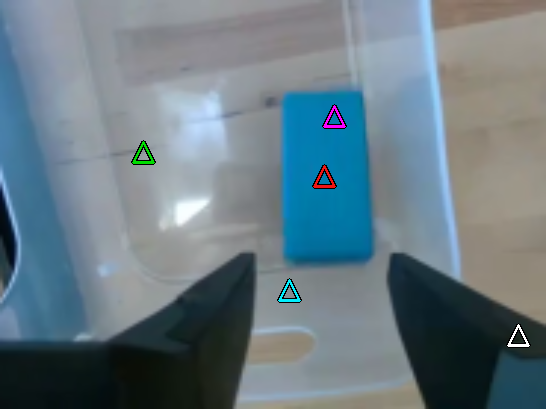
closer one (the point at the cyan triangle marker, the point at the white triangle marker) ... The point at the white triangle marker.
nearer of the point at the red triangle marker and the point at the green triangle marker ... The point at the red triangle marker.
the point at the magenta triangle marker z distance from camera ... 132 mm.
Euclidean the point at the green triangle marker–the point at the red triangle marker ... 93 mm.
